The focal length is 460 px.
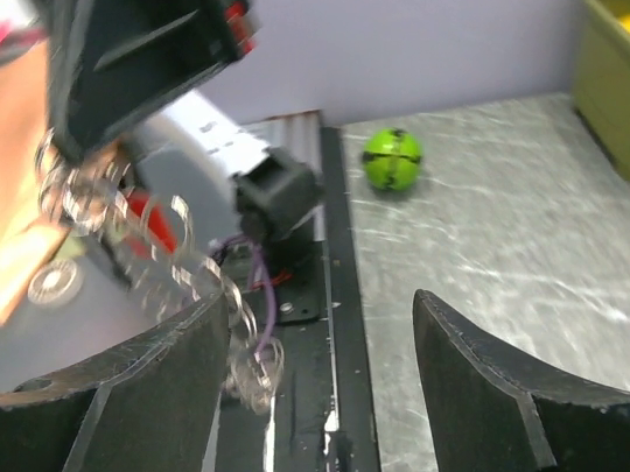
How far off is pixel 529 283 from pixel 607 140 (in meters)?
0.24

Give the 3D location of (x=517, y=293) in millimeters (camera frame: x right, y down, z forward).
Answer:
(224, 63, 496)

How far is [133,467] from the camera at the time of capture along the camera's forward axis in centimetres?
8.2

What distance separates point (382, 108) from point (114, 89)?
0.63 m

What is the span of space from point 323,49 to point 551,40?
0.35 meters

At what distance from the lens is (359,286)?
0.54 m

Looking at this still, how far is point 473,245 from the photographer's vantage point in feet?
1.80

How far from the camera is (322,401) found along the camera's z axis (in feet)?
1.50

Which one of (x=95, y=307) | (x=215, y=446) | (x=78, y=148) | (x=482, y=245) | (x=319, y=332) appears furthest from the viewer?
(x=95, y=307)

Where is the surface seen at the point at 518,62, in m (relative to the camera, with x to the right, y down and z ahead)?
(0.320, -0.273, 0.706)

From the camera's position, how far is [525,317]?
18.77 inches

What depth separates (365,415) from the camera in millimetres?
443

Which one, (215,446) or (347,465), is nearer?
(347,465)

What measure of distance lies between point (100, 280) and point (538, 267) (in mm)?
547

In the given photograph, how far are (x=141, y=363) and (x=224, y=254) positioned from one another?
0.52 meters

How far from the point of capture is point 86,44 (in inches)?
6.83

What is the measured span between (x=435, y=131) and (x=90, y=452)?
0.69 m

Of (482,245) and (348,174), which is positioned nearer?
(482,245)

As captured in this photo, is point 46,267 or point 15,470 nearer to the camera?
point 15,470

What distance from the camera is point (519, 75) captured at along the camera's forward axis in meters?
0.72

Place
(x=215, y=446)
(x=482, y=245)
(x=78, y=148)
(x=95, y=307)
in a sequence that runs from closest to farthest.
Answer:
(x=78, y=148)
(x=215, y=446)
(x=482, y=245)
(x=95, y=307)

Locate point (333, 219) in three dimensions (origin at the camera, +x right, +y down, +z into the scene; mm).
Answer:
(25, -22, 617)

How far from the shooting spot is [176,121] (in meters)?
0.49
